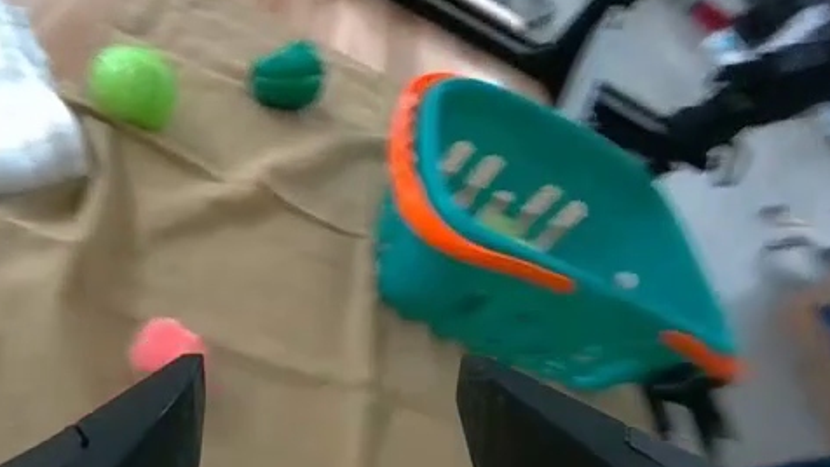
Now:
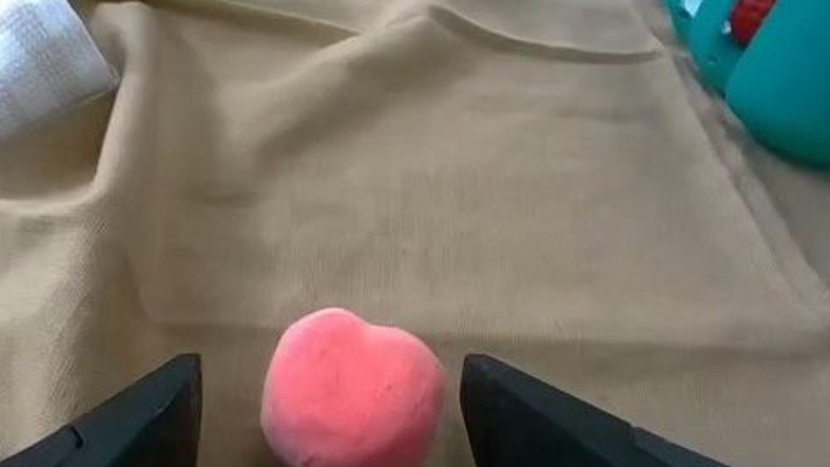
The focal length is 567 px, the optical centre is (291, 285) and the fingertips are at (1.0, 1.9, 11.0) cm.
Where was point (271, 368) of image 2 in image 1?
[135, 338]
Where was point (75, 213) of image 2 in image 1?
[66, 242]
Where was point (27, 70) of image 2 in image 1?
[51, 160]
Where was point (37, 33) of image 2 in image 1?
[61, 146]
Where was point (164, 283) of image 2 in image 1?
[97, 286]
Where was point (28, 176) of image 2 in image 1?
[39, 211]
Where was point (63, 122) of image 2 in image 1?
[60, 188]
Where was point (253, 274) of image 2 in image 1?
[136, 293]
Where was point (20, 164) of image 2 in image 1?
[36, 204]
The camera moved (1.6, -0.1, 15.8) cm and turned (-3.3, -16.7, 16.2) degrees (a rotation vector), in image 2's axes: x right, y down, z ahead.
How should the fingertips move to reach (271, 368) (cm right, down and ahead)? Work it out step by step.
In image 1: (135, 338)
Lens distortion: small
Corrected for the turn = (135, 338) rotated by (3.3, 16.7, -16.2) degrees = (318, 321)
Parallax in x = 318 - 271 = 47 px
Pixels from centre = 318 - 291 = 27 px
Depth = (focal length * move right - pixels from centre * move ahead) / parallax = (567 * 1.6 - 27 * 15.8) / 47 = (907.2 - 426.6) / 47 = 480.6 / 47 = 10.2 cm
Right of the camera = (x - centre x) * depth / focal length = (271 - 291) * 10.2 / 567 = -0.4 cm
Down from the camera = (y - centre y) * depth / focal length = (368 - 285) * 10.2 / 567 = 1.5 cm
From the fingertips = (right, down, depth) - fingertips = (-0.4, 1.5, 10.2) - (1.0, 1.9, 11.0) = (-1.4, -0.4, -0.8) cm
Between the fingers? yes
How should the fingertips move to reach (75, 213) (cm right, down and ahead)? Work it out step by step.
In image 1: (66, 242)
Lens distortion: small
Corrected for the turn = (66, 242) rotated by (3.3, 16.7, -16.2) degrees = (232, 251)
Parallax in x = 232 - 75 = 157 px
Pixels from centre = 232 - 291 = -59 px
Depth = (focal length * move right - pixels from centre * move ahead) / parallax = (567 * 1.6 - (-59) * 15.8) / 157 = (907.2 - (-932.2)) / 157 = 1839.4 / 157 = 11.7 cm
Right of the camera = (x - centre x) * depth / focal length = (75 - 291) * 11.7 / 567 = -4.5 cm
Down from the camera = (y - centre y) * depth / focal length = (213 - 285) * 11.7 / 567 = -1.5 cm
From the fingertips = (right, down, depth) - fingertips = (-4.5, -1.5, 11.7) - (1.0, 1.9, 11.0) = (-5.5, -3.4, 0.7) cm
Between the fingers? no
